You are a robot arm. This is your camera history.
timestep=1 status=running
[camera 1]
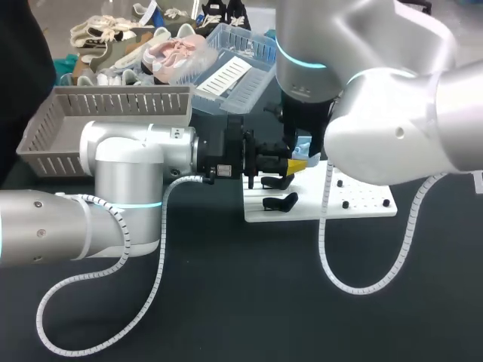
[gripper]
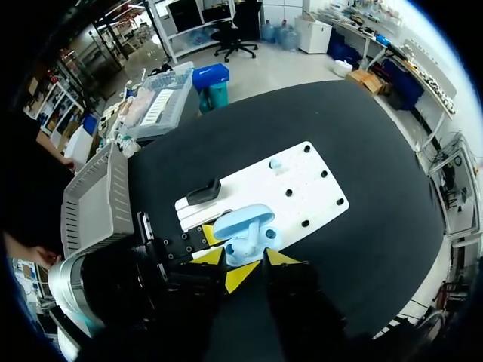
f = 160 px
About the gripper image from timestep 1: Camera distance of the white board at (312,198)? 0.265 metres
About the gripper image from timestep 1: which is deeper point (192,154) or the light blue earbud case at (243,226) point (192,154)
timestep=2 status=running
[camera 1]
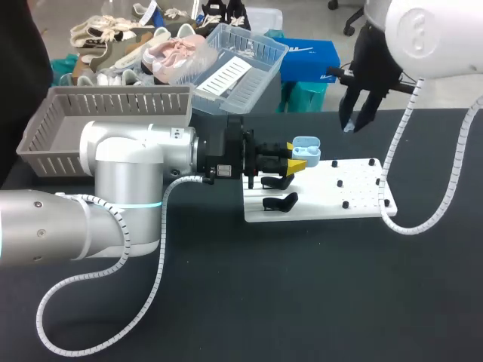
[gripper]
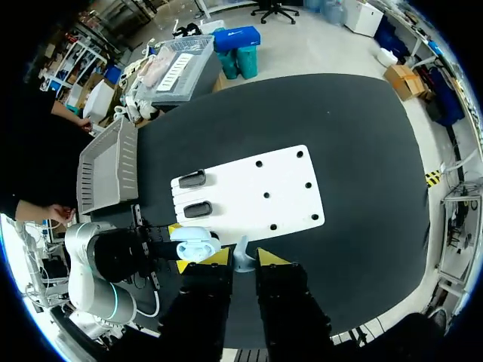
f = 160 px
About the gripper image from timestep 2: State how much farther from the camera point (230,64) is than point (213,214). 0.679 metres
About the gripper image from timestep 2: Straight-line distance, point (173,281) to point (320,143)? 0.471 metres
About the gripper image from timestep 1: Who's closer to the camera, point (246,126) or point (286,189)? point (286,189)
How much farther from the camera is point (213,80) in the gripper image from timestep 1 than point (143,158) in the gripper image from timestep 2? 0.633 metres
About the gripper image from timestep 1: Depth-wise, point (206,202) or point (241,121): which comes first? point (206,202)
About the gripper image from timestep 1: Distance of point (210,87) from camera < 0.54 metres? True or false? false
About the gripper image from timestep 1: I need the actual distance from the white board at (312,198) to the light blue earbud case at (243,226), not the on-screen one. 0.191 metres
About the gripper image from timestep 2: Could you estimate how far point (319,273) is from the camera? 0.271 metres
